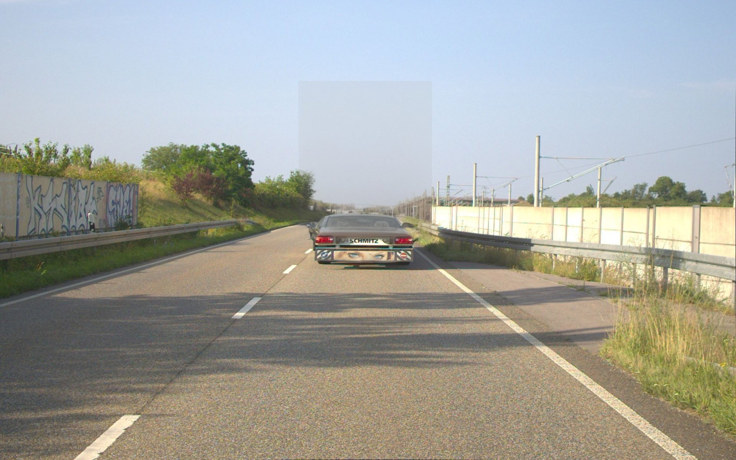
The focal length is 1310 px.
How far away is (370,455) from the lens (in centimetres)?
789

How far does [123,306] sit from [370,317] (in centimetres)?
376

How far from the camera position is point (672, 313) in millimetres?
12664

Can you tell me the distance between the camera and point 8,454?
787 cm

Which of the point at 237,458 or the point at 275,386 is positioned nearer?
the point at 237,458

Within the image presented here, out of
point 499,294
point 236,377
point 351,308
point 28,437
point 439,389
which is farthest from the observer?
point 499,294

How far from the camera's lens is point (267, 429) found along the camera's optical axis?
8776 millimetres

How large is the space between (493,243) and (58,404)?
29019mm

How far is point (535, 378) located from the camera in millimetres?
11372

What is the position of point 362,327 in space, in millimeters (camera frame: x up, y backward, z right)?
(-1217, -15819, -34)

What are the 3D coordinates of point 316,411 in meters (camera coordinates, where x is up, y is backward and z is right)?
(-1.34, -9.47, -0.35)

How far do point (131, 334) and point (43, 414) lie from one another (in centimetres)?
540

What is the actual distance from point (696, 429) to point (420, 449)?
2.04 m

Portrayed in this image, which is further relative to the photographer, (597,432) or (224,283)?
(224,283)

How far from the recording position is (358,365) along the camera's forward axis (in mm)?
12164

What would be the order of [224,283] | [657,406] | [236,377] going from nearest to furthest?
[657,406]
[236,377]
[224,283]

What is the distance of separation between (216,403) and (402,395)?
4.77 ft

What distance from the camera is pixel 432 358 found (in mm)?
12620

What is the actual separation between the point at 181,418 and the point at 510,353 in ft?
16.3

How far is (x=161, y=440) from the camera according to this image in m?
8.33

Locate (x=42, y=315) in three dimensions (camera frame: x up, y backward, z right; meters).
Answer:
(-1.17, -17.17, -4.22)

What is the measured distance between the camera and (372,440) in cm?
826

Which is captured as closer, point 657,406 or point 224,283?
point 657,406
